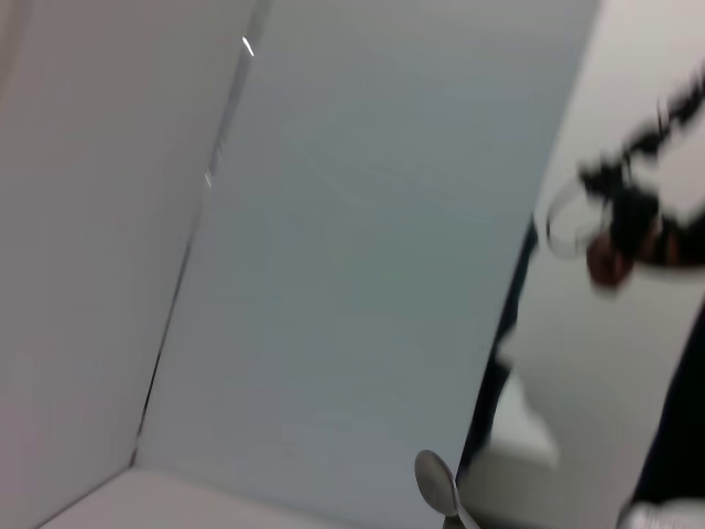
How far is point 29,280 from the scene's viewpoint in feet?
1.82

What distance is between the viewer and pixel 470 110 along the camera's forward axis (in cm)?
85.6

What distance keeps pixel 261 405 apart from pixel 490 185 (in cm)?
40.9

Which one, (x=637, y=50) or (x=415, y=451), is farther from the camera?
(x=637, y=50)

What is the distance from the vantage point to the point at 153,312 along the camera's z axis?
82.5 centimetres

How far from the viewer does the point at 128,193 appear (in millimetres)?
675

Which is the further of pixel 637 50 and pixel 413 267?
pixel 637 50

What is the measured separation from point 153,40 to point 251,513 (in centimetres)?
55.9

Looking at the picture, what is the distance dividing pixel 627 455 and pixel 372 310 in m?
1.36

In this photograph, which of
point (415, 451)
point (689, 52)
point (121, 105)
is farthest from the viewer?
point (689, 52)

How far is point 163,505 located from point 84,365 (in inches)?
8.35

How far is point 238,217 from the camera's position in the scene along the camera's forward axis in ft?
2.90

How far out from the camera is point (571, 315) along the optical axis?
189.9 centimetres

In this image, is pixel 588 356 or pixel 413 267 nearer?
pixel 413 267

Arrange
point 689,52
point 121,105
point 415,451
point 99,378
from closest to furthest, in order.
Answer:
point 121,105, point 99,378, point 415,451, point 689,52

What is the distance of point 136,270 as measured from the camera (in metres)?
0.74

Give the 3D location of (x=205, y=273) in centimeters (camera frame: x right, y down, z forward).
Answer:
(-18.4, 0.9, 88.7)

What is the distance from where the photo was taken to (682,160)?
72.45 inches

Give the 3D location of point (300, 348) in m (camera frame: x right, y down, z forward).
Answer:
(-0.058, 0.106, 0.872)

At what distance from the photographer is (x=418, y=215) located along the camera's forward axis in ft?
2.82

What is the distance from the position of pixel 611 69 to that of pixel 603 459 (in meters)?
1.08

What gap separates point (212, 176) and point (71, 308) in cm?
30.7

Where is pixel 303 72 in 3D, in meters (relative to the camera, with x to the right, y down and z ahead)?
(-0.054, -0.255, 0.880)
